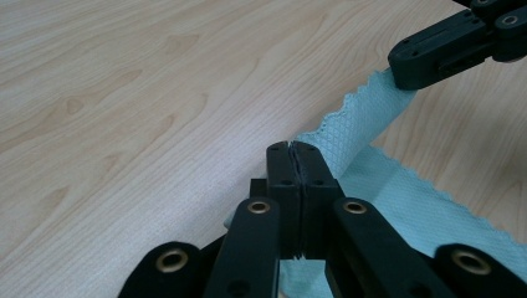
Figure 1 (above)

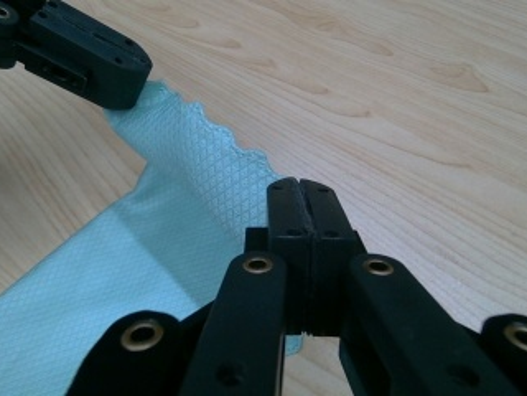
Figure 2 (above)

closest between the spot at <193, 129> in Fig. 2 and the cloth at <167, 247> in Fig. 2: The spot at <193, 129> in Fig. 2
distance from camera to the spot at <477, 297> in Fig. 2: 0.159 metres
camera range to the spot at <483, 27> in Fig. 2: 0.257 metres
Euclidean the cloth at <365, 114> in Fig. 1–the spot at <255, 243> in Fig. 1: 0.111 metres
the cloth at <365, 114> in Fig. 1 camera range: 0.145 metres
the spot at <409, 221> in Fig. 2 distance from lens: 0.182 metres
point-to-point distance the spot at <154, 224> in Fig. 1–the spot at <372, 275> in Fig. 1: 0.144 metres
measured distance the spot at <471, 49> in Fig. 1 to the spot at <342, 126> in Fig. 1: 0.069 metres
